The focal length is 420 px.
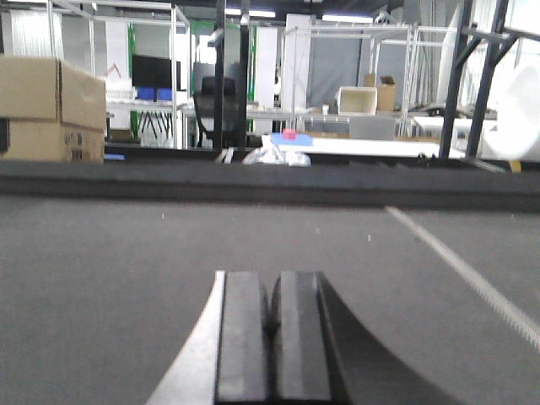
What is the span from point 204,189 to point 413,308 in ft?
1.96

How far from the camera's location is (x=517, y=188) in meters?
1.03

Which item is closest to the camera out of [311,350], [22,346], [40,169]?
[311,350]

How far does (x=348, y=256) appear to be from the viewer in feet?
2.21

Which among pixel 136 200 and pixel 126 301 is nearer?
pixel 126 301

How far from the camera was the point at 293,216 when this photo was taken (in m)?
0.89

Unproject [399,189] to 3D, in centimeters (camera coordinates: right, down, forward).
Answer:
(32.3, 0.2, 103.8)

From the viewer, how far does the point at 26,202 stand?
0.90 meters

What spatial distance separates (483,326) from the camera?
0.48 meters

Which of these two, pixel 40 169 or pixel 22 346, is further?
pixel 40 169

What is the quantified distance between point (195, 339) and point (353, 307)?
0.45 metres

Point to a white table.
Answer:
[371,146]

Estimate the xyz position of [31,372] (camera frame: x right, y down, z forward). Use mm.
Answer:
(-217, 168, 384)

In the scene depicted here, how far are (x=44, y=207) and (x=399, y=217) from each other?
0.75 m

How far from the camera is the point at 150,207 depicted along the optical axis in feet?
2.97

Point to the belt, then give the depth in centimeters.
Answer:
(110,271), 60.3 centimeters

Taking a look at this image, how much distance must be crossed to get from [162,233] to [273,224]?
0.709 ft

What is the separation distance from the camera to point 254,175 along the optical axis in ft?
3.25

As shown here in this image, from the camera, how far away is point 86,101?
1.05 meters
